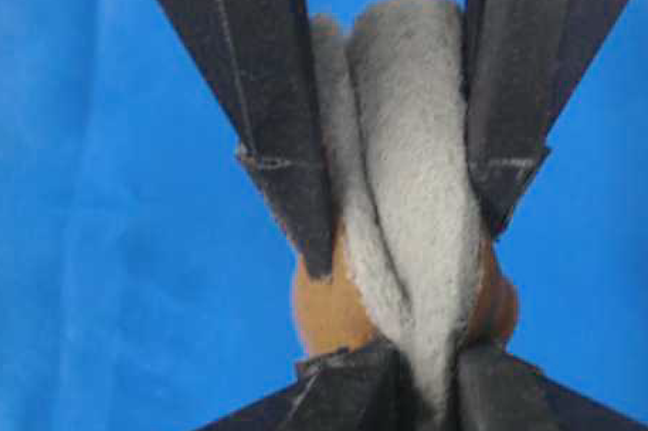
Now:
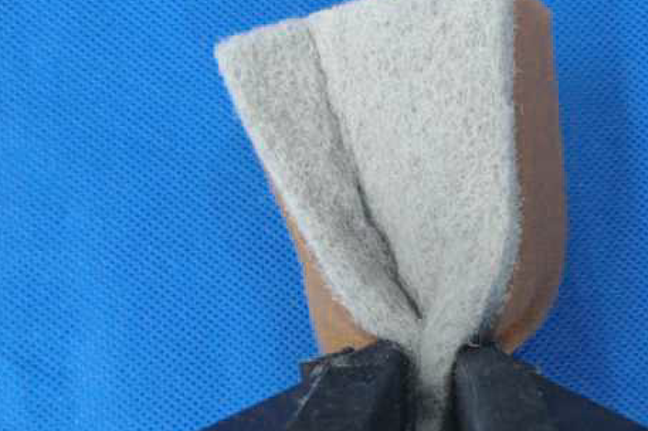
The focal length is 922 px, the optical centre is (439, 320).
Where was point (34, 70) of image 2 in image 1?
hidden
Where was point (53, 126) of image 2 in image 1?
out of view
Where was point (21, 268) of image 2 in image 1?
out of view
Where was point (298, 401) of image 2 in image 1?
on the gripper
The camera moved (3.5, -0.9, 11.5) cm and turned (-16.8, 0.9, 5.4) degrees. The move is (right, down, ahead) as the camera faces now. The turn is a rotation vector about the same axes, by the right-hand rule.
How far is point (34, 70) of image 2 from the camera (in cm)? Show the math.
Same point in image 1: hidden, so can't triangulate
Estimated depth ≈ 18.9 cm
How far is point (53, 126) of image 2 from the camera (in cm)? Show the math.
Same point in image 1: out of view, so can't triangulate
Estimated depth ≈ 18.8 cm
